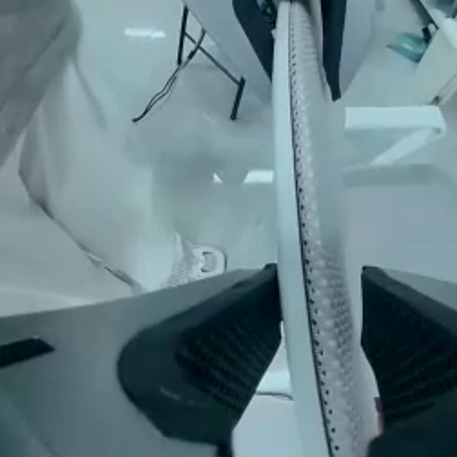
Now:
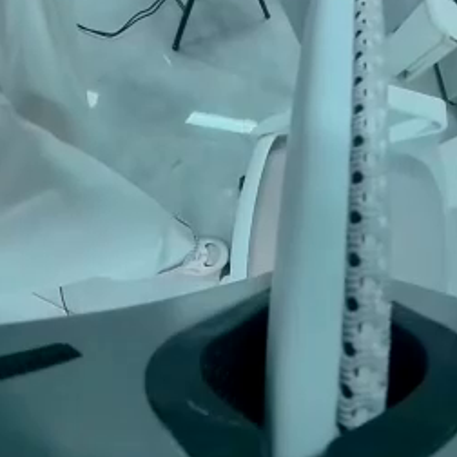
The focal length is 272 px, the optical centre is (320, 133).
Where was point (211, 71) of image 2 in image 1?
[269, 134]
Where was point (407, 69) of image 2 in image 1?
[438, 95]
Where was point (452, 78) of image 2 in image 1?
out of view
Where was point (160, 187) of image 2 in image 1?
[247, 247]
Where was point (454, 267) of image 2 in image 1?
out of view
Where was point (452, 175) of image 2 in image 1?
out of view
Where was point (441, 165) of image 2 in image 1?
out of view
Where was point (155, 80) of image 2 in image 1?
[221, 151]
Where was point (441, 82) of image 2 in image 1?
out of view
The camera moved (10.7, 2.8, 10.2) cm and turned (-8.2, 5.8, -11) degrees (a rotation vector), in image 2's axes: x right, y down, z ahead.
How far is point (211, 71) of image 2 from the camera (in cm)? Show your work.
In image 1: (269, 134)
Lens distortion: too large to triangulate
Depth by eye: about 97.1 cm
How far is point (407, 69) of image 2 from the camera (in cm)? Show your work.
In image 1: (438, 95)
Lens distortion: too large to triangulate
Depth by eye: about 137.1 cm
